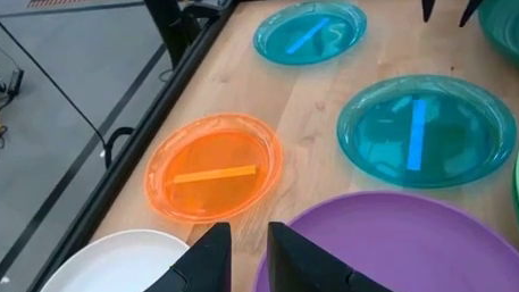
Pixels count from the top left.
<question>A hand reaching in from which edge of the photo is less likely to knock the purple plate @ (417, 258), left or right?</question>
<answer>left</answer>
<question>Swinging the camera left or right: which one points it more away from the purple plate @ (417, 258)?</question>
<answer>left</answer>
